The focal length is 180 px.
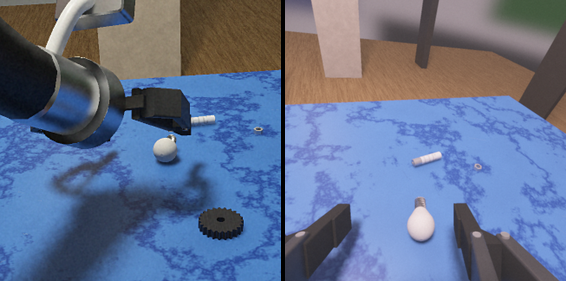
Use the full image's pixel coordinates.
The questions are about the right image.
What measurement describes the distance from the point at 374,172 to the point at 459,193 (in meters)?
0.11

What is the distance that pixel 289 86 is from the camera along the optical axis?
188.6 centimetres

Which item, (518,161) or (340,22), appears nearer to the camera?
(518,161)

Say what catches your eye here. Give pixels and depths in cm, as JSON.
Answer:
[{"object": "nut", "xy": [478, 166], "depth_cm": 25.8}, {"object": "bulb", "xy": [420, 222], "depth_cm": 15.5}, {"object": "battery", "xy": [426, 159], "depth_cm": 24.0}]

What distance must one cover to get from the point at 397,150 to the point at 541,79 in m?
1.54

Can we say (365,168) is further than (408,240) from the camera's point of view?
Yes

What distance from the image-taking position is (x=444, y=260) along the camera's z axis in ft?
0.52

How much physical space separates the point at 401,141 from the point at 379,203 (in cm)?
10.9

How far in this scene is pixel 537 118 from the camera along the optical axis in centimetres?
42.9

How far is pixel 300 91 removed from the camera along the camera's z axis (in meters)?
1.85

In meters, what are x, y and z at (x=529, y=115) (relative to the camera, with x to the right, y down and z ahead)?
(0.256, -0.062, 0.436)

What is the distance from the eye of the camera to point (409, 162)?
0.796ft

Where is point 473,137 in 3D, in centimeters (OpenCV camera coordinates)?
(8.6, -0.4, 31.6)

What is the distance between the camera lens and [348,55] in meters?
2.14

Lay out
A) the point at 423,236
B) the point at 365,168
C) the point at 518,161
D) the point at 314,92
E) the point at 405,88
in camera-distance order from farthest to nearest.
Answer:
the point at 405,88 > the point at 314,92 > the point at 518,161 > the point at 365,168 > the point at 423,236

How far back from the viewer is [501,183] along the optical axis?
0.795 feet

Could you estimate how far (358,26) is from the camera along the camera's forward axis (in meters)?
2.00
